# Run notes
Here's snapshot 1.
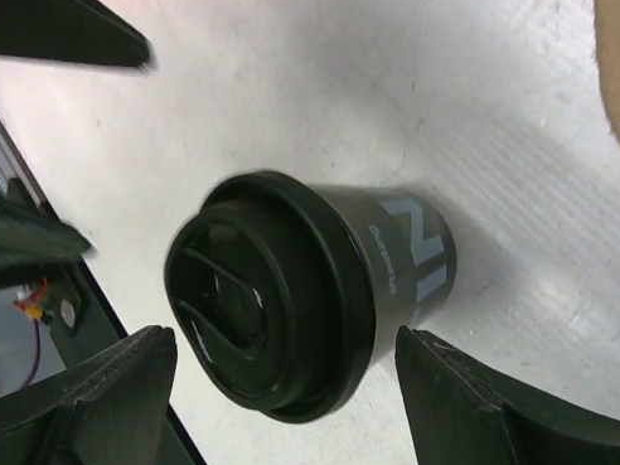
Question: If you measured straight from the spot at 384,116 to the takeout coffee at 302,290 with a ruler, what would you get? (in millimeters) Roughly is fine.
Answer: 128

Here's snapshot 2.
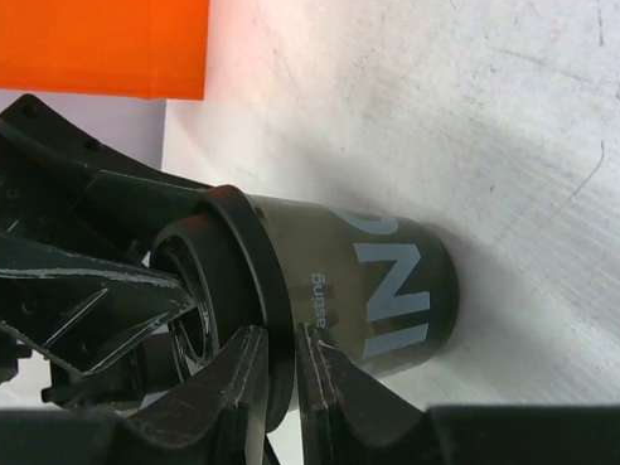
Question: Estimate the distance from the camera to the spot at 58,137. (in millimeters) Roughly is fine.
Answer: 221

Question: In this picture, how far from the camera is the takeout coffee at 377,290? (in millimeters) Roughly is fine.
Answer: 178

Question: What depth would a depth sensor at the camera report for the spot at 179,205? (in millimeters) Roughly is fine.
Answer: 211

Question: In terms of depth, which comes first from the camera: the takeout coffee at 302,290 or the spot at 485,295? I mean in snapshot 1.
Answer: takeout coffee at 302,290

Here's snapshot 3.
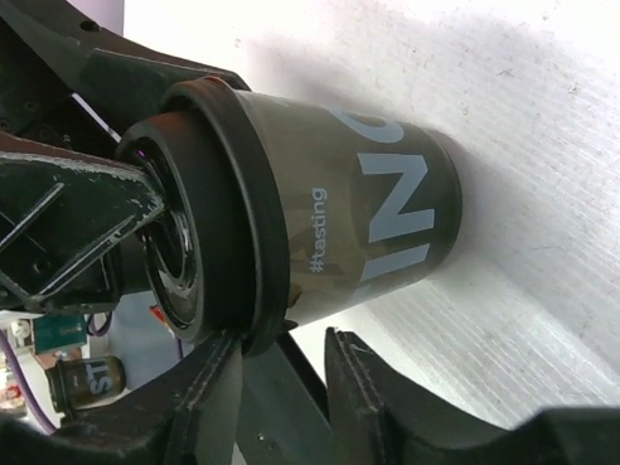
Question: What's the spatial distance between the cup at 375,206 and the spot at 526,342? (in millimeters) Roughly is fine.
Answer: 75

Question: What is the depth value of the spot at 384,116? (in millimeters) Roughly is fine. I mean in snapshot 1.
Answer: 243

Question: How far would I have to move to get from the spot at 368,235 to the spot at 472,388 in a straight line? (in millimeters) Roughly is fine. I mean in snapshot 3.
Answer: 89

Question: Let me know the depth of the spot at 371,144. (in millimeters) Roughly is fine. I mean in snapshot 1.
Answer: 249

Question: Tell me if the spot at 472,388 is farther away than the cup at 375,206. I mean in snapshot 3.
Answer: yes

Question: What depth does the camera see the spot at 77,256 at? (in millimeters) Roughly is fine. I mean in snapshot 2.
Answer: 182

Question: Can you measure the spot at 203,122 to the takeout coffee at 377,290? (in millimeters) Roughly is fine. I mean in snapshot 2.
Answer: 371

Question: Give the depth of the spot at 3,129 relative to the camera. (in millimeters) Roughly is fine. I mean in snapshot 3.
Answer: 191

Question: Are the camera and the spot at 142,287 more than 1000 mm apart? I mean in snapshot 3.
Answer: no

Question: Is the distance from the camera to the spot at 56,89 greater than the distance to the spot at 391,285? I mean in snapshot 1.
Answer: yes

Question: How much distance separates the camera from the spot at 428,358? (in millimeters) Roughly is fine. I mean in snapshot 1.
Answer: 119

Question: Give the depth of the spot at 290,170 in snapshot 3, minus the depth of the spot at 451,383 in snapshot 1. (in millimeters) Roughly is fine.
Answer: 31

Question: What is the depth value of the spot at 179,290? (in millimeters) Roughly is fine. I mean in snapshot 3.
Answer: 154

